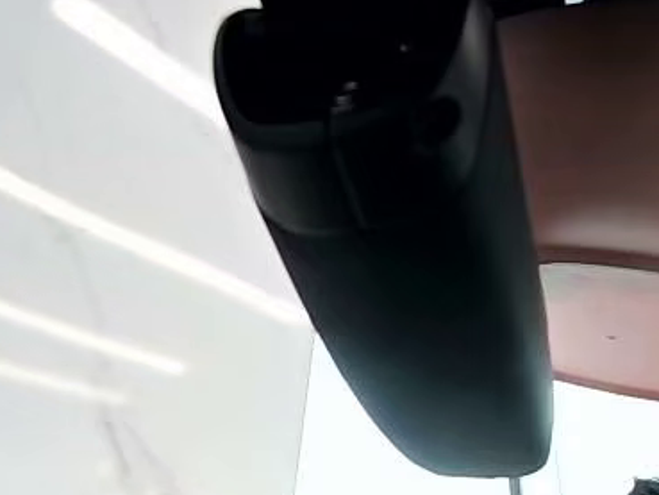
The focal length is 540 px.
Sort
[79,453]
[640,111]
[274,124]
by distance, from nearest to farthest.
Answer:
[274,124] < [640,111] < [79,453]

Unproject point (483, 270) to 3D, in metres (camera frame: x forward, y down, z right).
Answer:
(0.058, 0.003, 0.017)

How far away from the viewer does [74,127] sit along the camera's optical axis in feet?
1.995

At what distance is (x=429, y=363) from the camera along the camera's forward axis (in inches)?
2.78

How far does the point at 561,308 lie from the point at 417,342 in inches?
3.74

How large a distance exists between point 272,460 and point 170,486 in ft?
0.468

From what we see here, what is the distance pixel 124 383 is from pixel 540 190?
589mm

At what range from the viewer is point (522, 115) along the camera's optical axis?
0.271 feet

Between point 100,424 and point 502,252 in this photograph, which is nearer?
point 502,252

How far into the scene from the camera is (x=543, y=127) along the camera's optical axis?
8.0 cm

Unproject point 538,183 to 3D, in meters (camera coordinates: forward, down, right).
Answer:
(0.082, -0.010, 0.033)

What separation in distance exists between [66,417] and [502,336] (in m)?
0.579

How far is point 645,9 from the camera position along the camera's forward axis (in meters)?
0.075

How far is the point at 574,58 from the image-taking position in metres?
0.079

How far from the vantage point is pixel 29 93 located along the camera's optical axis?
58.4 centimetres

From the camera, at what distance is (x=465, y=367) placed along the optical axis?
7.1 centimetres

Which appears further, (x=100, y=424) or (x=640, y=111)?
(x=100, y=424)

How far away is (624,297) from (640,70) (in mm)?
79

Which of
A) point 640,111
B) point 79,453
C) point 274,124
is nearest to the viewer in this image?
point 274,124

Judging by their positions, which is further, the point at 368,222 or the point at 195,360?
the point at 195,360

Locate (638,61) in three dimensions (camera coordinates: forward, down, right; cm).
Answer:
(7.4, -2.7, 4.4)

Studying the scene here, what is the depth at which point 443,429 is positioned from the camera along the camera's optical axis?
3.25 inches

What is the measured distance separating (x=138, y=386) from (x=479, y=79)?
61.8cm
